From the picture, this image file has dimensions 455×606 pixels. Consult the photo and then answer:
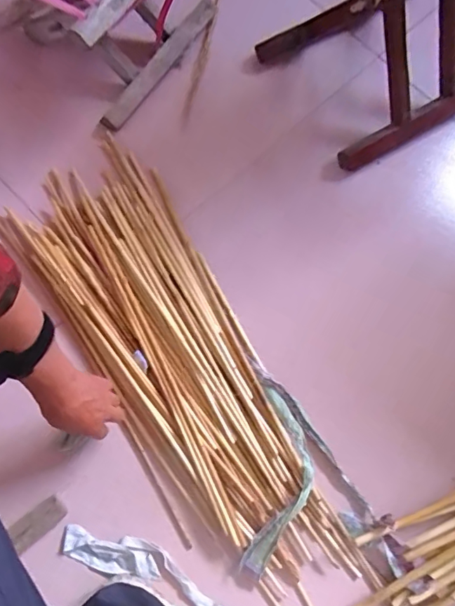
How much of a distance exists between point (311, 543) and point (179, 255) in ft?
1.430

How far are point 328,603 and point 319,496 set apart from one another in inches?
5.43

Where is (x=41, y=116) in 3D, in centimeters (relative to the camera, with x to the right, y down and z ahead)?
(-28.6, -27.4, 79.9)

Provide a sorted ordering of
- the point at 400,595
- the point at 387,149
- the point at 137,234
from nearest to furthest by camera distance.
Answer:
the point at 400,595 < the point at 137,234 < the point at 387,149

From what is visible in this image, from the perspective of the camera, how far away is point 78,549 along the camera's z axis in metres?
0.578

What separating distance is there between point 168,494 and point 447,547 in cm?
35.8

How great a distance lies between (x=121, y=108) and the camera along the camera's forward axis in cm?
81.0

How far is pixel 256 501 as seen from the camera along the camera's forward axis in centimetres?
60.1

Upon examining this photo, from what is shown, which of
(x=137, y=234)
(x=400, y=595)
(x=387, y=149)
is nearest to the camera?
(x=400, y=595)

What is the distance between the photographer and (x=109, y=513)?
23.68 inches

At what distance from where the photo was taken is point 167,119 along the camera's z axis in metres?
0.837

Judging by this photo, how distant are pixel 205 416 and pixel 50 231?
34.8 cm

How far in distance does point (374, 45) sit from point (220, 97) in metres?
0.266

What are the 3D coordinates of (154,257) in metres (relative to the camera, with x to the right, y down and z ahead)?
(-0.108, -0.060, 0.729)

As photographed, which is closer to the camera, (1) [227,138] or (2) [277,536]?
(2) [277,536]

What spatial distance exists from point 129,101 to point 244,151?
0.628 feet

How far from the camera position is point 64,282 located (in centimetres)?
69.4

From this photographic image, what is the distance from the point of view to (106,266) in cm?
71.9

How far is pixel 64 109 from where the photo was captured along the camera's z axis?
803 mm

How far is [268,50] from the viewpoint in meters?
0.892

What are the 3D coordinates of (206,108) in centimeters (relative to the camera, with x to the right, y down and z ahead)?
(-3.8, -29.9, 85.2)

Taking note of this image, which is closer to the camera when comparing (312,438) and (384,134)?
(312,438)

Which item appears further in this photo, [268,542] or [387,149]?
[387,149]
